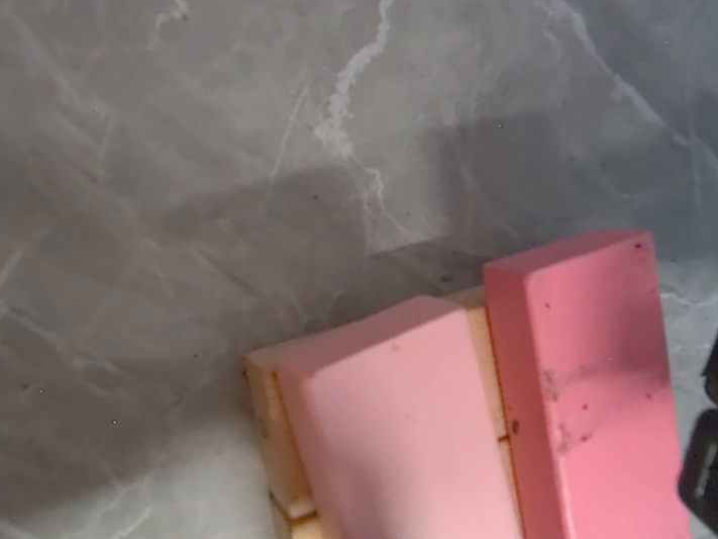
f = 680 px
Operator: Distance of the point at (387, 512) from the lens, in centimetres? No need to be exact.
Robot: 11 centimetres
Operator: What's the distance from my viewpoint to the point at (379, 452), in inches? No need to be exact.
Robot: 4 inches
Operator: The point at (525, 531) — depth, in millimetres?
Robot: 131 millimetres
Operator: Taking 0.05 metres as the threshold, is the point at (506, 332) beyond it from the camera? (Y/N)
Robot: Y
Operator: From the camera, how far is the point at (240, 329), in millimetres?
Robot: 125 millimetres
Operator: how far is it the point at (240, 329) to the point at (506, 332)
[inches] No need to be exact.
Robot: 2 inches
